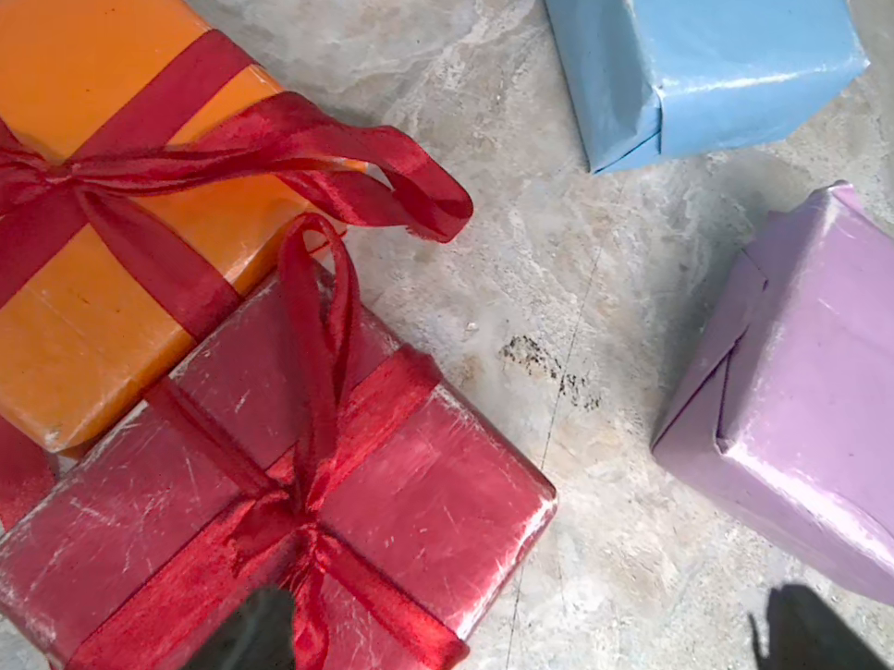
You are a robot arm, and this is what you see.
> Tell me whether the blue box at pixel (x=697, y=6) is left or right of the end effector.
Easy: right.
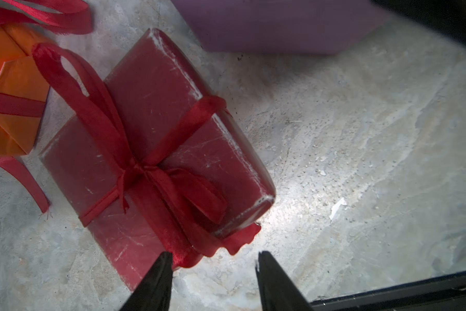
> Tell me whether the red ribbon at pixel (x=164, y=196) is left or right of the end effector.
Easy: left.
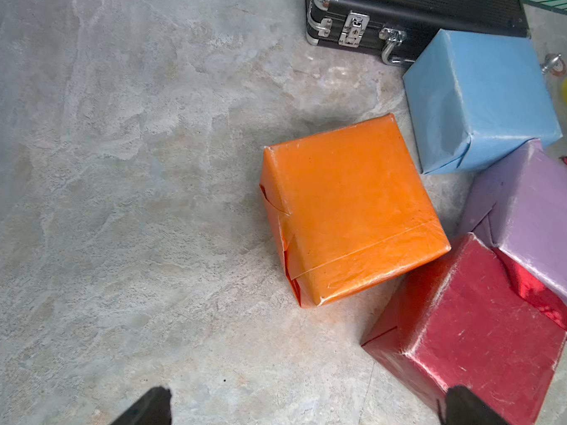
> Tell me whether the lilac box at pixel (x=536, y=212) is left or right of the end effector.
Easy: right.
